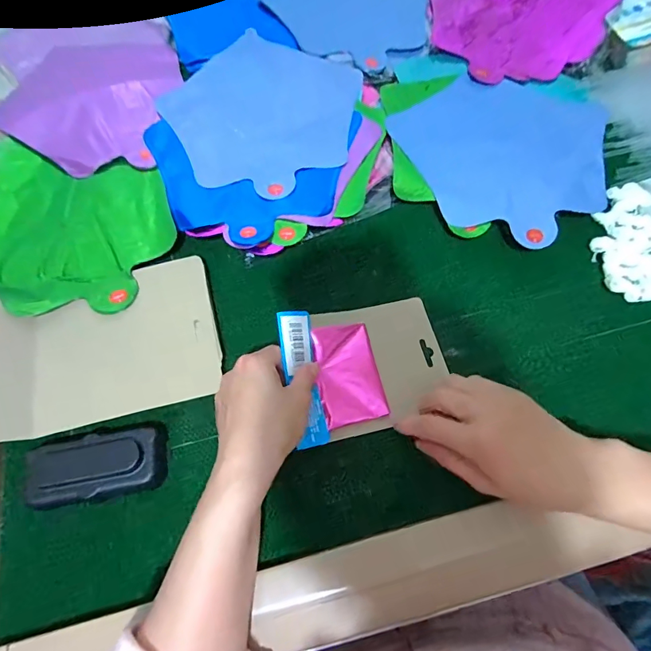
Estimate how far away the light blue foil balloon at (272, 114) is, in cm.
48.8
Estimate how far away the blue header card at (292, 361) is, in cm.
35.4
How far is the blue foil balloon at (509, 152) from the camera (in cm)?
46.2
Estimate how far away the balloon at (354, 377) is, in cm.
37.1
